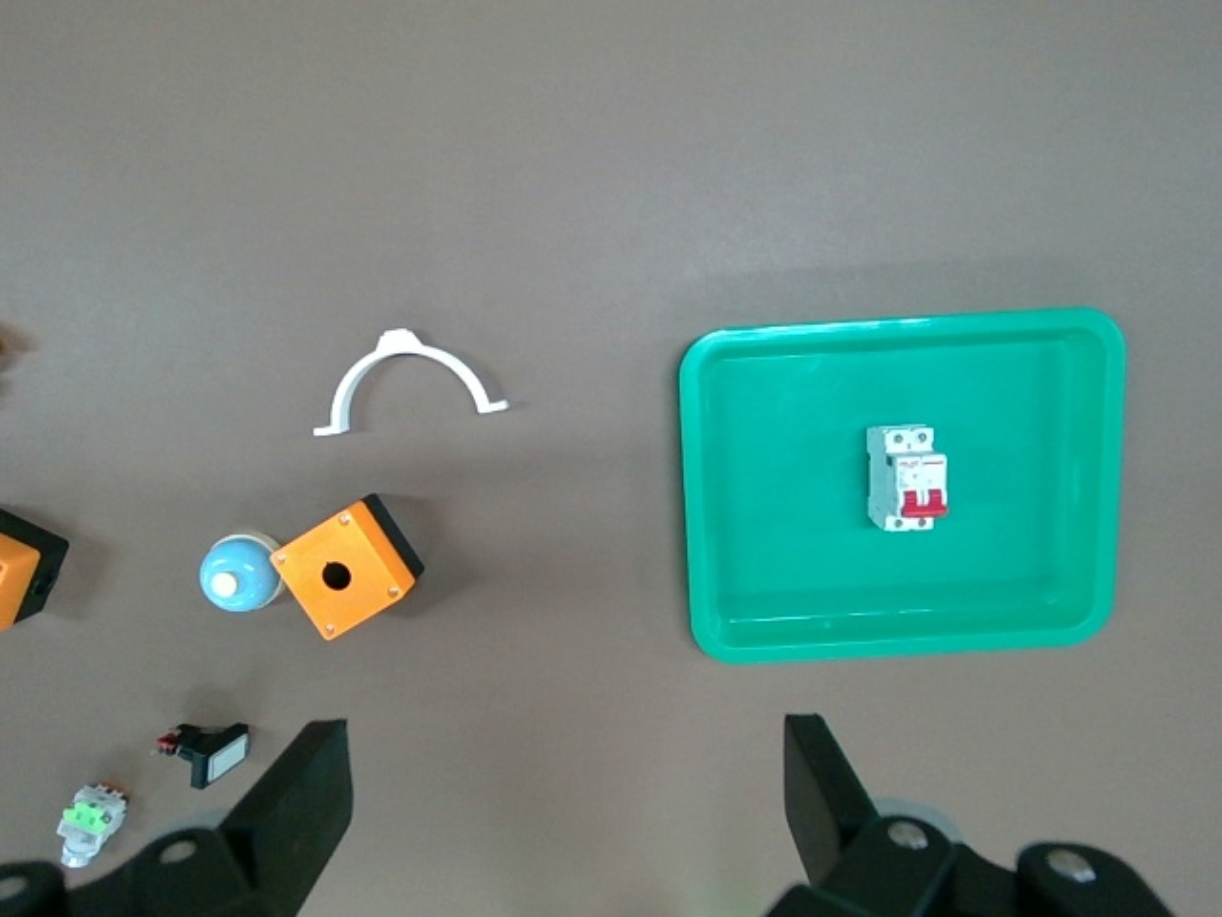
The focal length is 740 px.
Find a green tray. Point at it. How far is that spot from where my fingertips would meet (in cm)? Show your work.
Where the fingertips would meet: at (566, 730), depth ≈ 16.4 cm
Green tray: at (795, 577), depth ≈ 60.1 cm
Forward = object depth - fingertip depth = 60.1 - 16.4 = 43.7 cm
Right of the fingertips ≈ 15.7 cm
Down from the fingertips ≈ 3.5 cm
Straight-line distance = √(forward² + right² + down²) = √(43.7² + 15.7² + 3.5²) = 46.6 cm
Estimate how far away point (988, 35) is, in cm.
53.0
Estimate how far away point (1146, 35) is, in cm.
52.8
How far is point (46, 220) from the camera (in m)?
0.563
